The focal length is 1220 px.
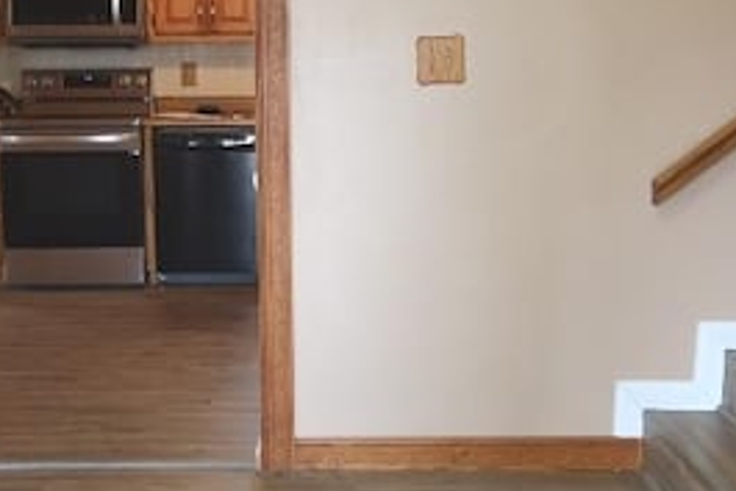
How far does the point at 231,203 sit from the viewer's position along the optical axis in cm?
678

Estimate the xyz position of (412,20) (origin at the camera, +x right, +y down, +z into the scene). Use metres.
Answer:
(0.13, -0.66, 3.63)

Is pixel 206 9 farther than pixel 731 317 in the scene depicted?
Yes

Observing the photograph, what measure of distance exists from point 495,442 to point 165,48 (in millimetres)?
4197

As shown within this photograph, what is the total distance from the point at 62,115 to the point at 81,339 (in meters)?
1.83

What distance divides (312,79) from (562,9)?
76cm

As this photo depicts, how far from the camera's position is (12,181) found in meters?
6.66

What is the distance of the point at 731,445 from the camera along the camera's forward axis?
3.48 metres

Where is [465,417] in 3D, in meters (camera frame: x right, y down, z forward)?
(0.30, 0.54, 3.81)

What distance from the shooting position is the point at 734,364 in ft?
12.2

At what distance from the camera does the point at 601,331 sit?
3785 millimetres

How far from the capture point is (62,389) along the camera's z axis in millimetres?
4729

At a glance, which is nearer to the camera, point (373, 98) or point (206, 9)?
point (373, 98)

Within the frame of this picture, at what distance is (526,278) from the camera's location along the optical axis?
3.75 meters

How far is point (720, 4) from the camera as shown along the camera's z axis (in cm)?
365

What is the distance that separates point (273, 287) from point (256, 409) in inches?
35.1

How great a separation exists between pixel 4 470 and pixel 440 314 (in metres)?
1.45

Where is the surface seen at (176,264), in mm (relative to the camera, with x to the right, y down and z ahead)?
(-1084, 111, 6832)

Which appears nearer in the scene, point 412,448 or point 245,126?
point 412,448

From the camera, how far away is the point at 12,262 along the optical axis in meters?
6.71

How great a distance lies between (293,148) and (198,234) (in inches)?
127
